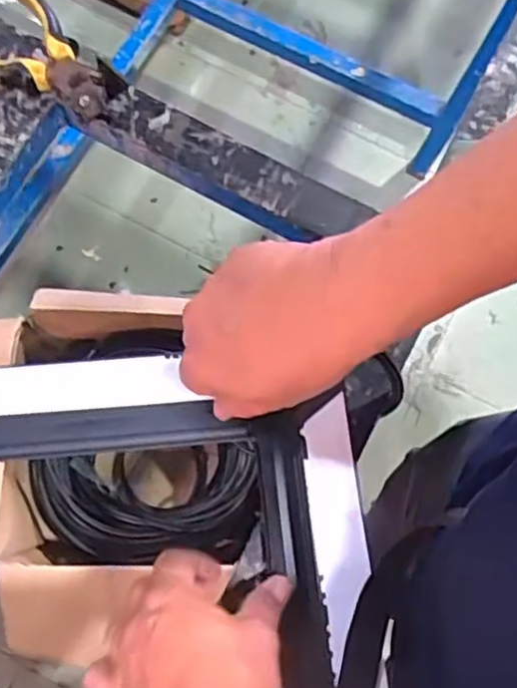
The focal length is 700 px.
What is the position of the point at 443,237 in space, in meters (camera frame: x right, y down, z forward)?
(0.084, -0.049, 0.327)

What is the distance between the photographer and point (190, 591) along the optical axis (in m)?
0.397

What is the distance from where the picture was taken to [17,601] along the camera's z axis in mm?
1028

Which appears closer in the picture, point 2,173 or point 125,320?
point 2,173

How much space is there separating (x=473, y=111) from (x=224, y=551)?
0.775 meters

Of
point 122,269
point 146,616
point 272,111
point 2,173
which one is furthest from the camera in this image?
point 272,111

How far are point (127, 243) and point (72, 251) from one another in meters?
0.112

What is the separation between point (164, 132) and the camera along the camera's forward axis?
1.815 ft

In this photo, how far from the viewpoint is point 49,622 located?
40.58 inches

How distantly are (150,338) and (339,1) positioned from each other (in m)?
1.003

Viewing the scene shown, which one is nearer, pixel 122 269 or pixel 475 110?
pixel 475 110

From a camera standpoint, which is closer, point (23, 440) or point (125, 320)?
point (23, 440)

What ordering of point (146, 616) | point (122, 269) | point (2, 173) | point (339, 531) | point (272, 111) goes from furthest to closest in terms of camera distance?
1. point (272, 111)
2. point (122, 269)
3. point (2, 173)
4. point (339, 531)
5. point (146, 616)

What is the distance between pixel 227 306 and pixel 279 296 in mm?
31

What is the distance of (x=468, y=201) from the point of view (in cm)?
32.3

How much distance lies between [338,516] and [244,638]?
0.101 m

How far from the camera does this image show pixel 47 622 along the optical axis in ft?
3.382

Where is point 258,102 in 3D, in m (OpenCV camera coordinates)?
(0.000, -0.528, 1.537)

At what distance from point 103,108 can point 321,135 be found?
104.0 centimetres

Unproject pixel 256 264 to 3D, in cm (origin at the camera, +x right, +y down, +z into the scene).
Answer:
(-0.2, -4.1, 36.7)

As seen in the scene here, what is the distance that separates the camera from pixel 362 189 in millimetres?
1504

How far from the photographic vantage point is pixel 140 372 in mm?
447

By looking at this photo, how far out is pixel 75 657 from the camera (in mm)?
1056
